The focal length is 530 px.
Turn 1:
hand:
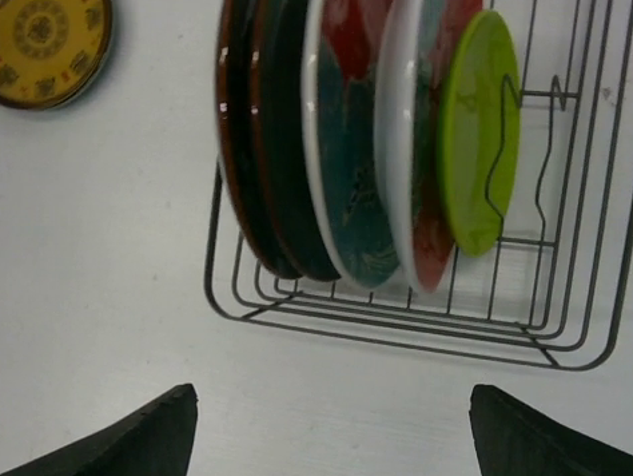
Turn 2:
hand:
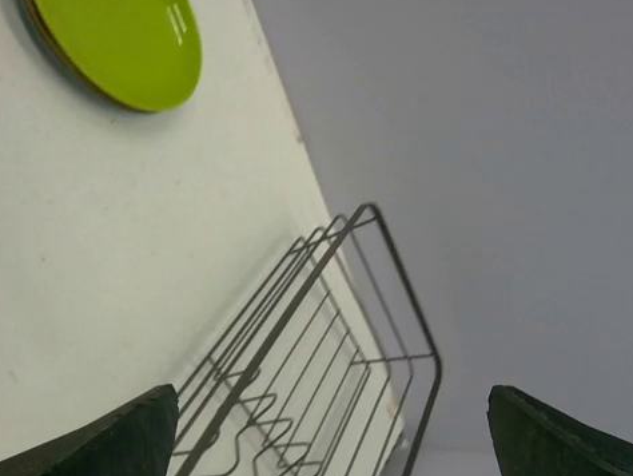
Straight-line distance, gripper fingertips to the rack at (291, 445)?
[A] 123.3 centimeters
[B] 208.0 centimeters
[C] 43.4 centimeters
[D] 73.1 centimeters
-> C
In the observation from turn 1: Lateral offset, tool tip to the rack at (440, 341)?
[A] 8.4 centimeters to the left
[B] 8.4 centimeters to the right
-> B
